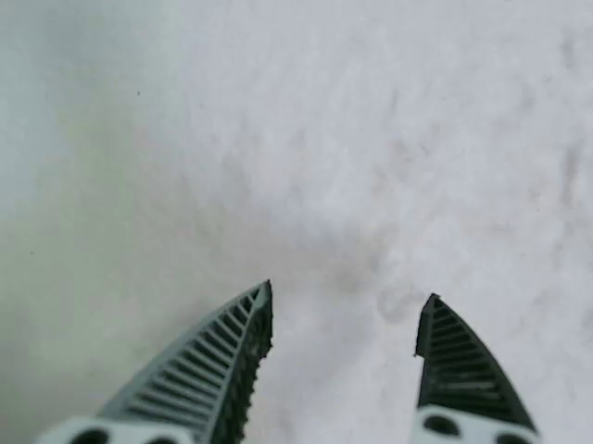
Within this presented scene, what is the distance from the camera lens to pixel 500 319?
13.5 centimetres

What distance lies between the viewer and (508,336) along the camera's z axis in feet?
0.44

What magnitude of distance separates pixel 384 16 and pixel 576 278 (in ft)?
0.34

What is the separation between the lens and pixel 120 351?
0.15m

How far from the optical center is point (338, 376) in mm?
142

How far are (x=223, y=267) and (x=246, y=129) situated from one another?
0.05 meters

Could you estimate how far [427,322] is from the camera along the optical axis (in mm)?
111

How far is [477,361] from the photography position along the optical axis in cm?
9.6

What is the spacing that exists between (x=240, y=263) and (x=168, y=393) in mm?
62

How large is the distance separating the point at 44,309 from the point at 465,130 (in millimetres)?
159

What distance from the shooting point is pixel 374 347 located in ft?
0.46

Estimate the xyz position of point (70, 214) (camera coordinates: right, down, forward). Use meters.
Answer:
(-0.077, -0.001, 0.152)

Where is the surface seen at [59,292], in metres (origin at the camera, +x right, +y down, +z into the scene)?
(-0.082, 0.028, 0.153)

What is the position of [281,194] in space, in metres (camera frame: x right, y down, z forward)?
(-0.002, -0.007, 0.143)

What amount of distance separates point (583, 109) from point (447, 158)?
0.04 meters

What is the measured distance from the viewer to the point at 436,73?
137 mm

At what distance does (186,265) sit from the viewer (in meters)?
0.15

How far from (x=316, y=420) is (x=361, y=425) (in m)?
0.01
